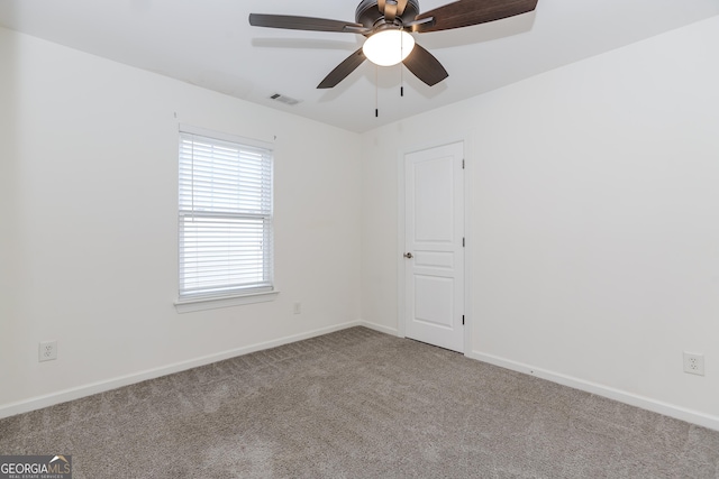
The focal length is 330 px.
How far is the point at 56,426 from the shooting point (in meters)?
2.05

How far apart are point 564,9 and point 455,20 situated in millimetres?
879

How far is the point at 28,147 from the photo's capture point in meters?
2.27

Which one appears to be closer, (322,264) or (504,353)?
(504,353)

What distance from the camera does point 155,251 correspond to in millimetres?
2805

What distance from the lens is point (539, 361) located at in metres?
2.80

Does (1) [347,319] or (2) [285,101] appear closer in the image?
(2) [285,101]

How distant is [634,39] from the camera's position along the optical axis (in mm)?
2311

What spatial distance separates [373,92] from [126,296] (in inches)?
108

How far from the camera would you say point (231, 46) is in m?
2.43

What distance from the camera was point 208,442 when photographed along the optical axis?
1911 millimetres

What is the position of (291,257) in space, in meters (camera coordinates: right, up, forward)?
(-0.75, -0.20, 3.71)

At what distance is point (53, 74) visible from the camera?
236 centimetres

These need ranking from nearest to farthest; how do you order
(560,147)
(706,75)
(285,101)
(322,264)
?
(706,75)
(560,147)
(285,101)
(322,264)

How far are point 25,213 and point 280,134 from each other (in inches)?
85.6

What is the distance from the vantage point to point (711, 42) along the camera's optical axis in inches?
82.1

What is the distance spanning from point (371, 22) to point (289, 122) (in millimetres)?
2117

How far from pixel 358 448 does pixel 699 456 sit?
71.8 inches

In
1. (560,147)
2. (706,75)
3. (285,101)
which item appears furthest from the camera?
(285,101)

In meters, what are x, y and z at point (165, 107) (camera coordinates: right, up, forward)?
(-1.65, 1.13, 2.85)

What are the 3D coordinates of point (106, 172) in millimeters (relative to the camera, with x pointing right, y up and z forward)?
(-1941, 517, 2564)

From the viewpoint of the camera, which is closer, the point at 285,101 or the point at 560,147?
the point at 560,147

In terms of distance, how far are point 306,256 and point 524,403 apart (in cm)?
250
